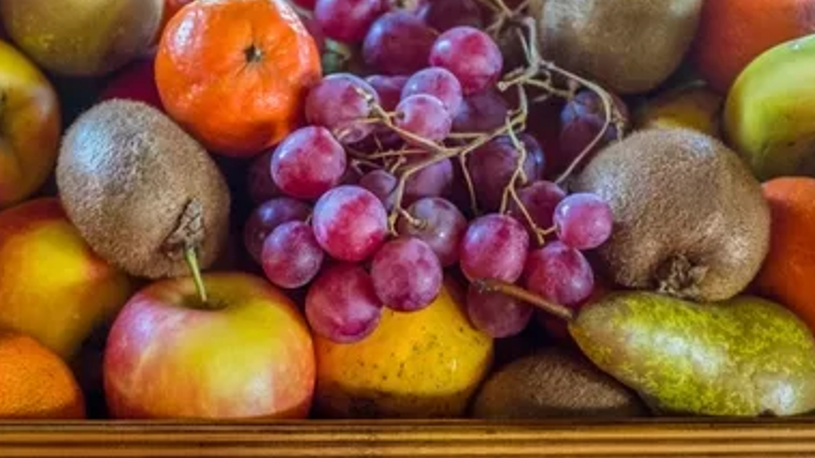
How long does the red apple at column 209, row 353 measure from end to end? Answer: 69 mm
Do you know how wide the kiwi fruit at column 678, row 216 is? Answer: 58 mm
